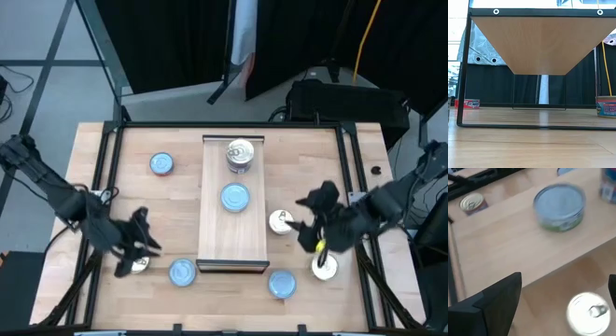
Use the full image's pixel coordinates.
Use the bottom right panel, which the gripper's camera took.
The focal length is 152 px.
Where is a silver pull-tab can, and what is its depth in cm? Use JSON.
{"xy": [589, 313], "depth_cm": 29.0}
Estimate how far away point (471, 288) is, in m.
0.225
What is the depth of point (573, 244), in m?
0.241
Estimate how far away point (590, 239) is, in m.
0.242
